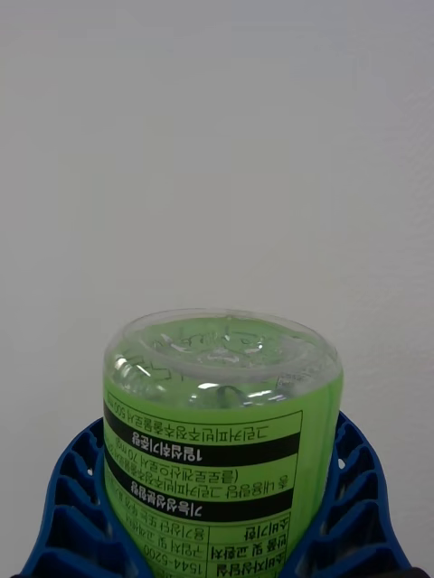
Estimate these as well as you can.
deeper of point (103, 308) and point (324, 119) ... point (103, 308)
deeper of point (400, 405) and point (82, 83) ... point (82, 83)
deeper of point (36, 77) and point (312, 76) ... point (36, 77)
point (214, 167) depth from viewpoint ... 23.2cm
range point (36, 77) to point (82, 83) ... 4.4cm
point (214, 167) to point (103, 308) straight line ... 13.0cm
